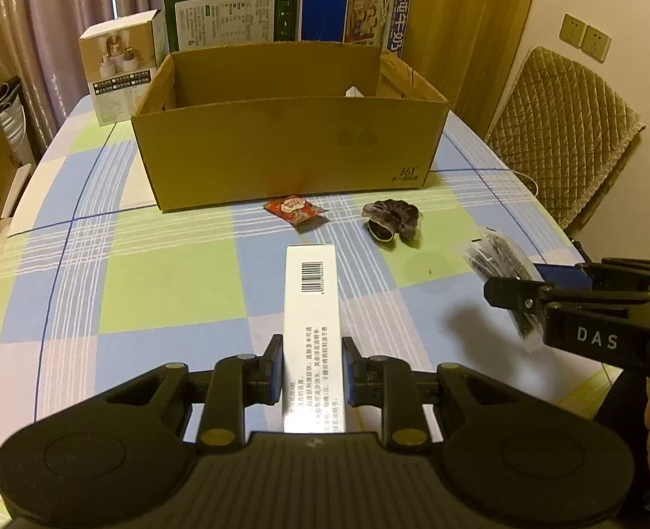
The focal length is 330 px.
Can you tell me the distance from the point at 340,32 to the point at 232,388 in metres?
0.585

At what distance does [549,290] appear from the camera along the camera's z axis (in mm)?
144

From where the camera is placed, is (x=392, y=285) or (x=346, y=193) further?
(x=346, y=193)

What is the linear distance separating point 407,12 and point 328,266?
29.17 inches

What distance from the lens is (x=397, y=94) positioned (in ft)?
1.413

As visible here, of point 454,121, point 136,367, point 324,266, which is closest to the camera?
point 324,266

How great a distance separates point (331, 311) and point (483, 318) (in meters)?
0.227

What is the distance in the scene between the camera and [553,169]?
0.741 m

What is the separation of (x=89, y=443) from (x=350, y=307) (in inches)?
10.50

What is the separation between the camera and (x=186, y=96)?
17.03 inches

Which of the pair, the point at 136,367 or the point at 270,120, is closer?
the point at 136,367

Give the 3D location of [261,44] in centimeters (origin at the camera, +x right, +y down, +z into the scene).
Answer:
(-9.1, -32.3, 39.9)

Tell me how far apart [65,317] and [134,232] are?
0.421 ft

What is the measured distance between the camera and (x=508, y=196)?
446 millimetres

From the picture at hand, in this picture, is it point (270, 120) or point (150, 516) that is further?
point (270, 120)

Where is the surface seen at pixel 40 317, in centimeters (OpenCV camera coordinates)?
(-30.3, 5.8, 24.9)

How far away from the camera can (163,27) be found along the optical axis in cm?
43.2

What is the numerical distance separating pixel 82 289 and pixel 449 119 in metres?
0.665

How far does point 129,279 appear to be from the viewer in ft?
0.970

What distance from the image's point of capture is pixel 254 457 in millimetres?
54

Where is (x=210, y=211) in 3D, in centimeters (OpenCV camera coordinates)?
(-13.3, -6.3, 36.5)

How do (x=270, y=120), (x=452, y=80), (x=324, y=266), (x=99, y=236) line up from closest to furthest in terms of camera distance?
(x=324, y=266) < (x=270, y=120) < (x=99, y=236) < (x=452, y=80)

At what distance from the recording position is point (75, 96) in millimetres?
1083
